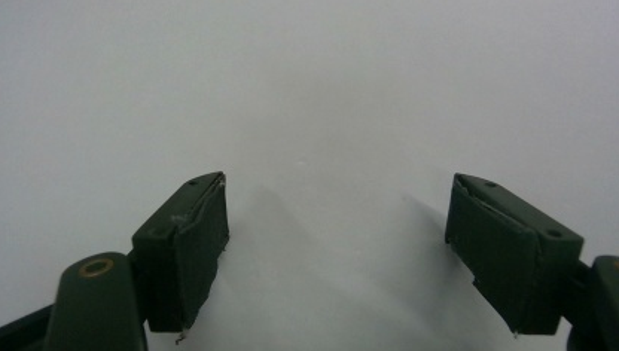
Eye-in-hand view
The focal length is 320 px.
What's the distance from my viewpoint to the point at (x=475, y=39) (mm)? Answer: about 157 mm
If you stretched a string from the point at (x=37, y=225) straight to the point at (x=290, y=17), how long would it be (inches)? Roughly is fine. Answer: about 5 in
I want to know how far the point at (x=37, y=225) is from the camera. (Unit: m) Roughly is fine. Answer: about 0.11 m
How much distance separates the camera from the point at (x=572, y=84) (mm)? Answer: about 144 mm
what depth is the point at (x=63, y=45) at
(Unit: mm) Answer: about 147 mm
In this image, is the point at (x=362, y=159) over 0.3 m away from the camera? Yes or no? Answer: no
